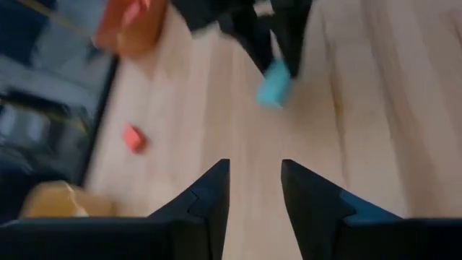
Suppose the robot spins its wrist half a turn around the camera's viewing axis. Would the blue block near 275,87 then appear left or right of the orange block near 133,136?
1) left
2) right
1
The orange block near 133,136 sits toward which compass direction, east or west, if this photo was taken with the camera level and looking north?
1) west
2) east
1
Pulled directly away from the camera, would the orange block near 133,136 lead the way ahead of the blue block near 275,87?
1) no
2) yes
2
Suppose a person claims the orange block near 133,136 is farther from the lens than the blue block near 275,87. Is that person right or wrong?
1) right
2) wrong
1
